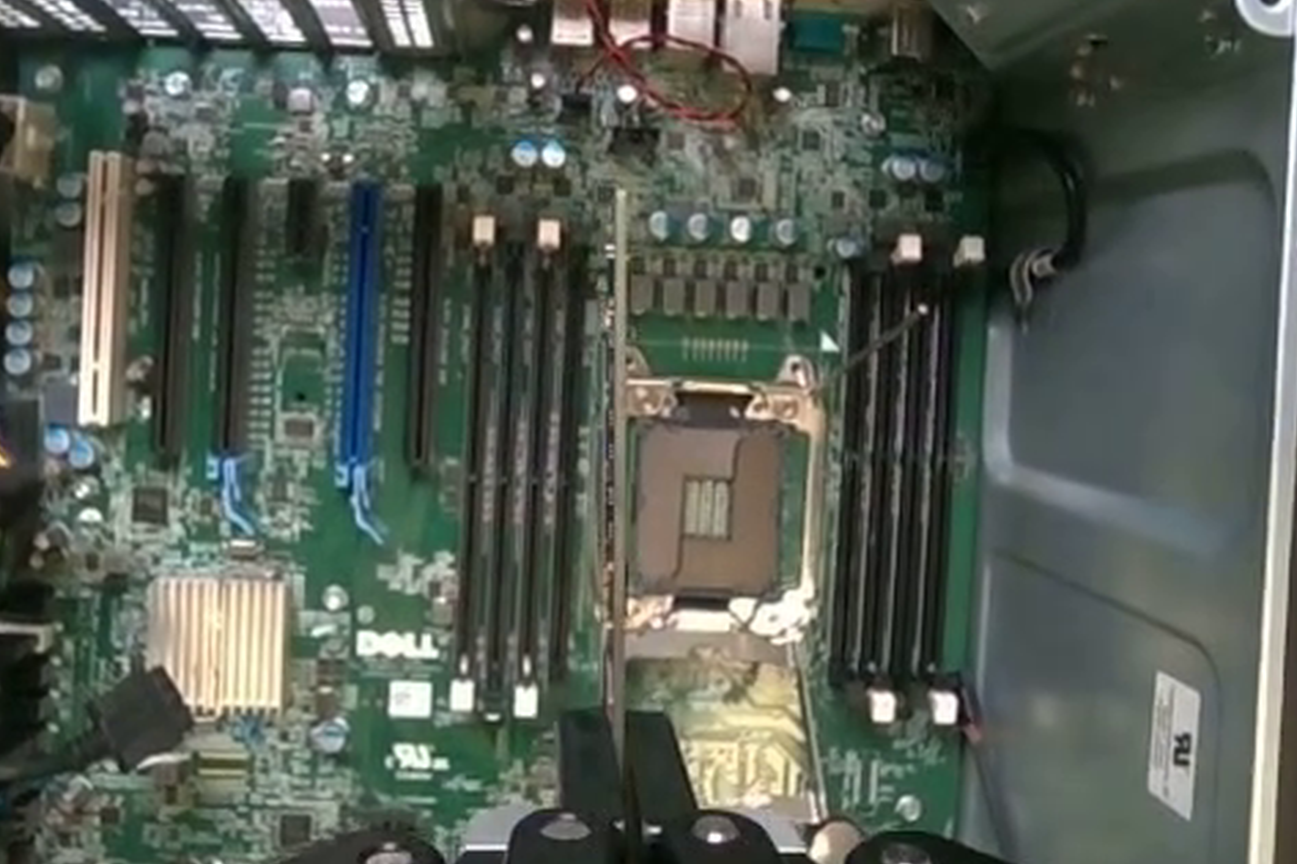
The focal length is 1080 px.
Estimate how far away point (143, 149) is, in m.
0.349
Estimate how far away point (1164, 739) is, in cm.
25.7
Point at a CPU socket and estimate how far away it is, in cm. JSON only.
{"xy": [711, 506], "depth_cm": 35.8}
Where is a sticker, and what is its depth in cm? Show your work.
Pixel: (1169, 741)
Edges: (1169, 806), (1179, 681)
Size in the image = √((1179 - 1169)² + (806 - 681)²) = 125 px
Actual size ≈ 3.0 cm
Distance from the camera = focal length · actual size / size in the image = 1080 · 3.0 / 125 = 25.9 cm
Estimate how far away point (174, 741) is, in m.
0.307
